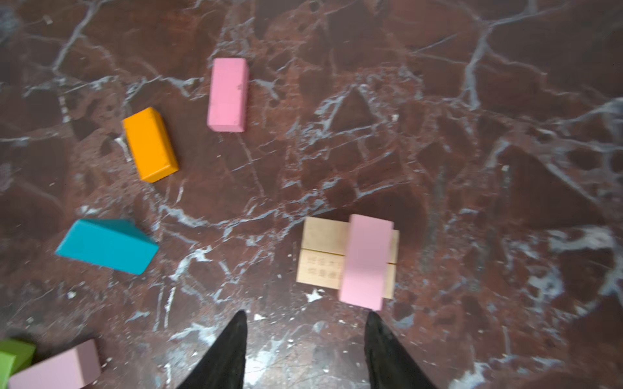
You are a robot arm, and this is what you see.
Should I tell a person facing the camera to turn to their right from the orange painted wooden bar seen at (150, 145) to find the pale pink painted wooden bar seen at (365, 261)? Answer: No.
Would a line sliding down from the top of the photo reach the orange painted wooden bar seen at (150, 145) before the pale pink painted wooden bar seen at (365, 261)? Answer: Yes.
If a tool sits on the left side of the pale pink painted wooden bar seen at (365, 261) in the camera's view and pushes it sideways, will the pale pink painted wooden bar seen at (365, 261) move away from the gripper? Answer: Yes.
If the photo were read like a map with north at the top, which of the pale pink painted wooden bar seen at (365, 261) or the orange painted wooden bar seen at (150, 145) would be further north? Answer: The orange painted wooden bar.
